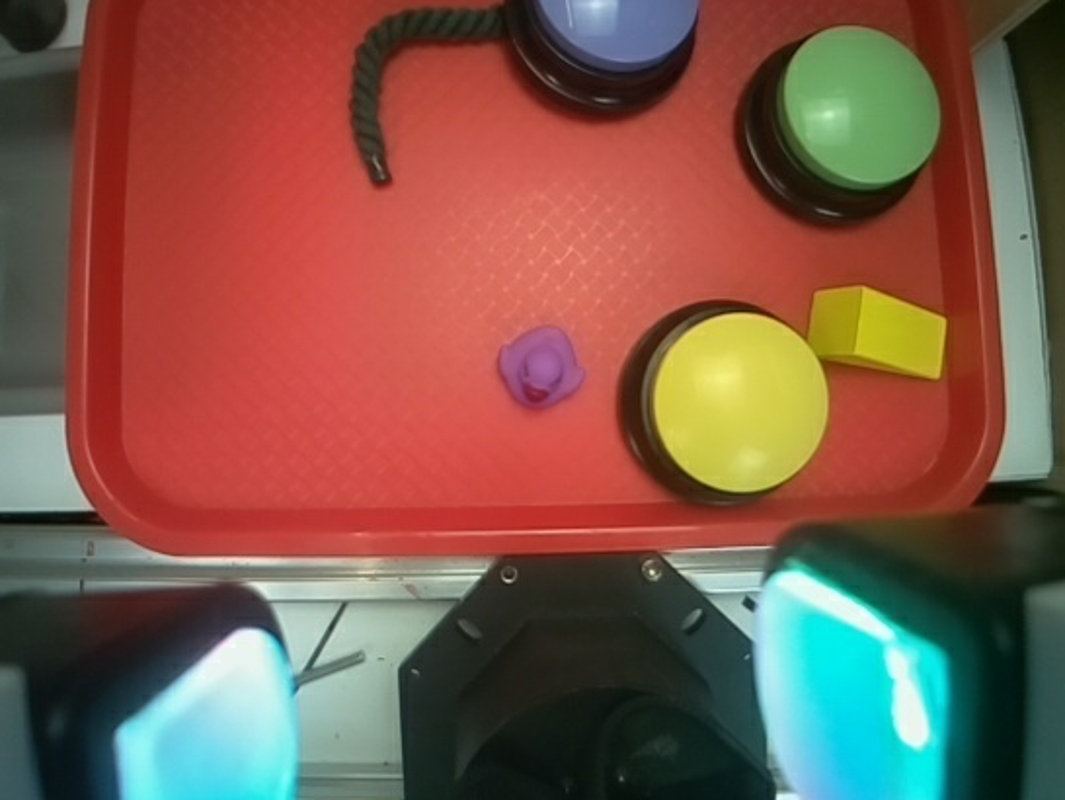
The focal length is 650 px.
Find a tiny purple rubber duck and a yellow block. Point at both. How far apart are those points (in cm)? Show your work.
Tiny purple rubber duck: pixel (541, 367), depth ≈ 25.5 cm
Yellow block: pixel (880, 330), depth ≈ 26.6 cm
Gap across the image ≈ 14.4 cm
Depth gap = 26.6 - 25.5 = 1.1 cm
Straight-line distance = √(gap across the image² + depth gap²) = √(14.4² + 1.1²) = 14.4 cm
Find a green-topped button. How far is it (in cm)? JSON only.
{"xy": [845, 116], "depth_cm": 25.9}
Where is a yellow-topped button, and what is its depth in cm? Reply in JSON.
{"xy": [732, 402], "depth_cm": 24.6}
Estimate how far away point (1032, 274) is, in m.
0.302
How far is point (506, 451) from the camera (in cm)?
28.0
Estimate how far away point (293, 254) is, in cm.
28.2
